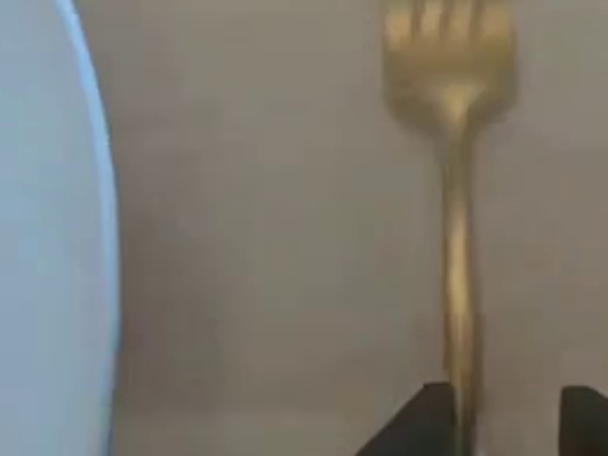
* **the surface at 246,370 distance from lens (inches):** 5.5
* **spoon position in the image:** Spoon not visible.
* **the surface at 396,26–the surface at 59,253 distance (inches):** 2.8
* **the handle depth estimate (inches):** 5.2
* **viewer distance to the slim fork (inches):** 5.7
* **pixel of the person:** Can't see any person.
